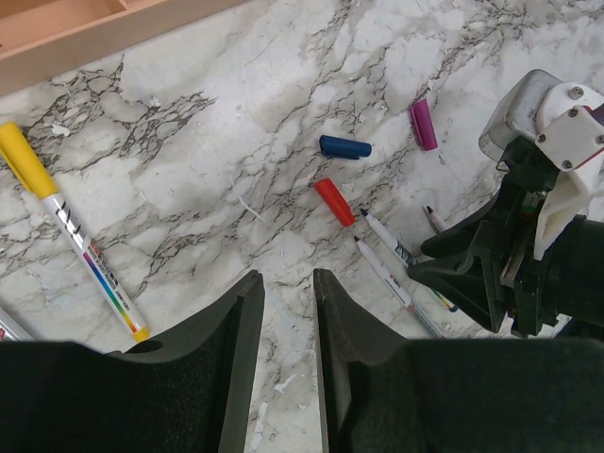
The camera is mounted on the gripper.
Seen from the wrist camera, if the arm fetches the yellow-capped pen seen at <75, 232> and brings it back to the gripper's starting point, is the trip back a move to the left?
no
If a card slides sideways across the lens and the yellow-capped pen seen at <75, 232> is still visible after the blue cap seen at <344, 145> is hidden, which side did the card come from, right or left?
right
